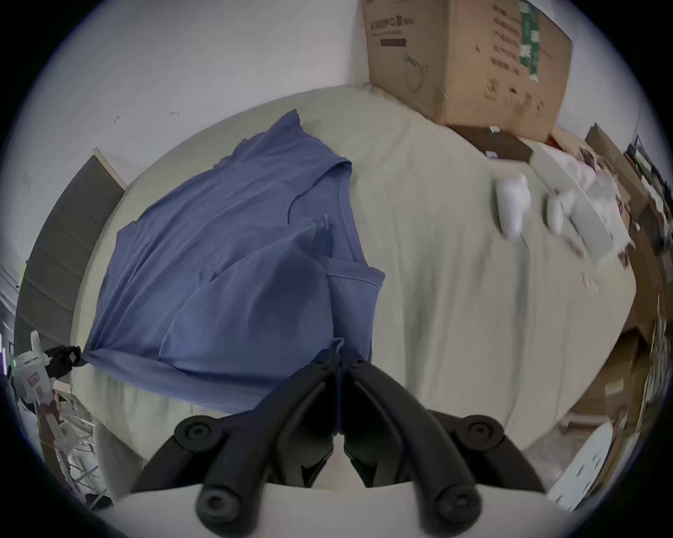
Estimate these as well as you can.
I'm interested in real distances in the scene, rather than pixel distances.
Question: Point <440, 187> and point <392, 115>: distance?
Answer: 29.5 cm

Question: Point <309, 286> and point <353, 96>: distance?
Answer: 68.8 cm

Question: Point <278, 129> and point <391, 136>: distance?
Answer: 22.5 cm

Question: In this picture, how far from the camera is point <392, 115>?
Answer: 38.3 cm

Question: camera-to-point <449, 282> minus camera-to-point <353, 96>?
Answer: -32.1 cm

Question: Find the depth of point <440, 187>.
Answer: 24.5 cm

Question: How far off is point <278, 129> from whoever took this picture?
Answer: 32.9 cm

